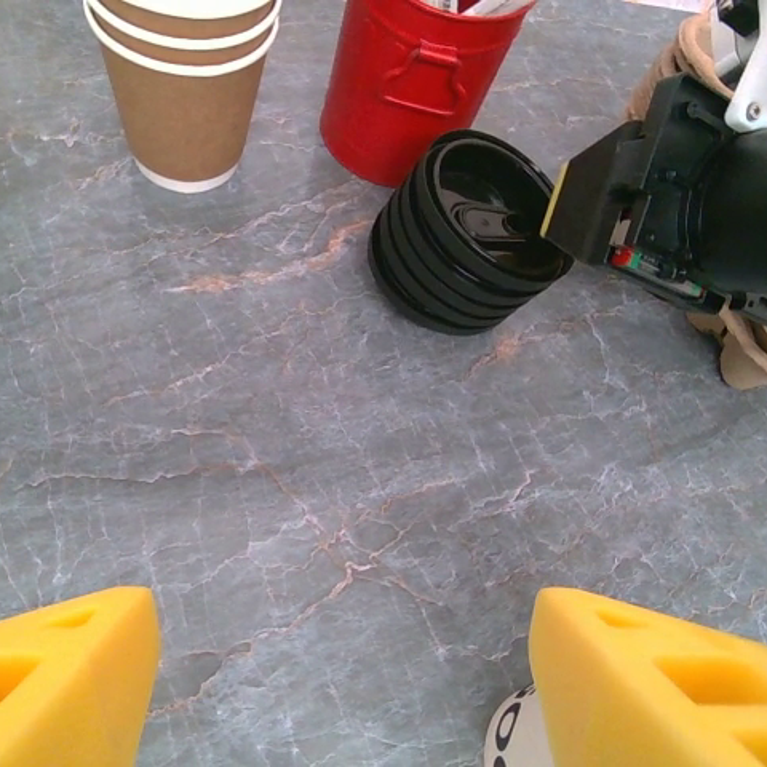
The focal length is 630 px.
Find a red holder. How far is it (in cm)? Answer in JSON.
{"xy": [416, 67], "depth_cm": 31.0}
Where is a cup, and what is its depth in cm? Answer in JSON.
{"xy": [186, 112], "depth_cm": 29.6}
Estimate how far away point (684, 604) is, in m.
0.308
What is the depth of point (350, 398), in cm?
32.1
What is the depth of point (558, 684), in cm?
8.5
